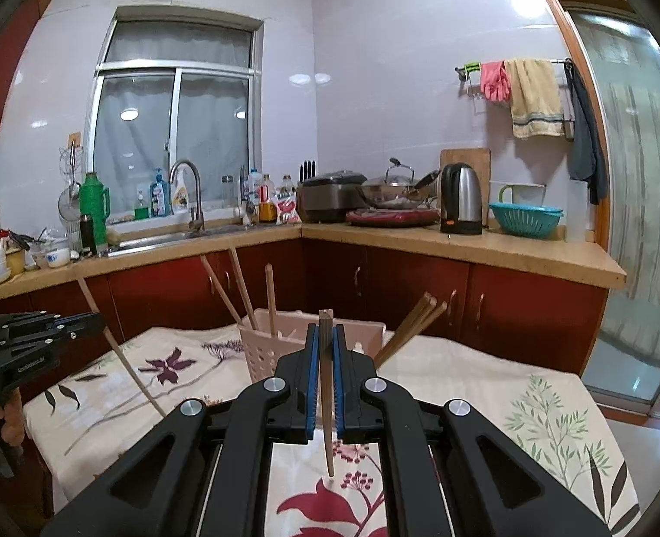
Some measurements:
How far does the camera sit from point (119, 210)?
I'd estimate 118.4 cm.

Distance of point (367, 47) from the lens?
Around 124.5 cm.

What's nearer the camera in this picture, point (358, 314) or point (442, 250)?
I'd say point (442, 250).

